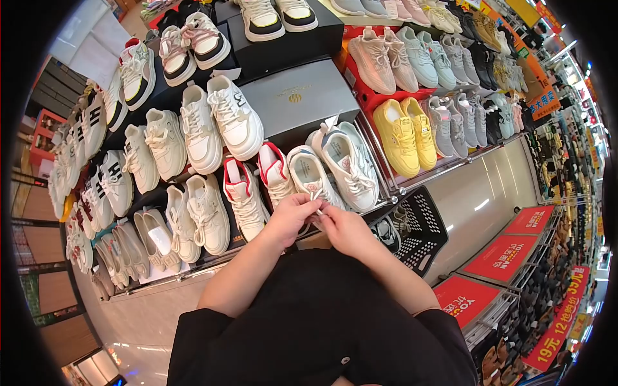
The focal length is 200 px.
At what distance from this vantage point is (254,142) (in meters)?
0.433

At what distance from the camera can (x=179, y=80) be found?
1.111 feet

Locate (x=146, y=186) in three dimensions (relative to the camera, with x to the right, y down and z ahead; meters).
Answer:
(-0.455, -0.041, 0.391)

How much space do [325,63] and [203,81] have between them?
35.8 cm

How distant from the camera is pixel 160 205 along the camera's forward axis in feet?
1.704

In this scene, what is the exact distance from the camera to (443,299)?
109.1cm

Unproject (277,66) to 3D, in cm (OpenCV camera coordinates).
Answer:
(-11.0, -40.6, 48.7)

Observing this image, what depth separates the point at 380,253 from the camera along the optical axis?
347 millimetres

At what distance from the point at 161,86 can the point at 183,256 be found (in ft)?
1.720

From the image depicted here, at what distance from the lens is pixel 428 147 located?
0.557m

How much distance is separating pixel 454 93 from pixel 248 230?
95.6cm

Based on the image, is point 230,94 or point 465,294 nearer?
point 230,94

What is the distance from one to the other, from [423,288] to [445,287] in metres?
1.269

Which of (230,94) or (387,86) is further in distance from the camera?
(387,86)

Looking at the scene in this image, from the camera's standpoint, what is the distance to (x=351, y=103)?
0.499 meters

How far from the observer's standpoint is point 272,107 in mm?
499

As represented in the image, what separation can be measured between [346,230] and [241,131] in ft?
1.040

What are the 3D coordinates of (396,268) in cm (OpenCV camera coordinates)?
(15.7, 13.0, 34.1)

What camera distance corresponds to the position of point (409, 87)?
1.569 feet

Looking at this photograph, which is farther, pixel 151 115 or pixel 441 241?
pixel 441 241

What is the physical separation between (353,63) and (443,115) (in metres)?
0.362
